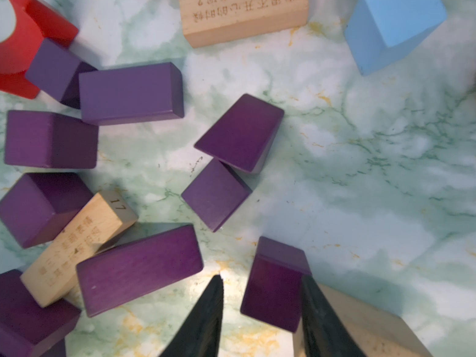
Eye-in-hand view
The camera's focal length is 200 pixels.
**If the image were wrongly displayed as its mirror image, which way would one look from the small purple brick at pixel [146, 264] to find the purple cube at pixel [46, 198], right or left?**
Right.

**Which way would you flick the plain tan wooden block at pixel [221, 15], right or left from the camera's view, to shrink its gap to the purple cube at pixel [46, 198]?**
Left.

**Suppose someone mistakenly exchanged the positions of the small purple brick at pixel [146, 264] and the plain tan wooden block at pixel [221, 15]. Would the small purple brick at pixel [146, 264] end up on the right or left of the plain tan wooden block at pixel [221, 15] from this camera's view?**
Right.

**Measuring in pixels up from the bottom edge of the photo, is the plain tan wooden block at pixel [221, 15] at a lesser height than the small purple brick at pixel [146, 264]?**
No.

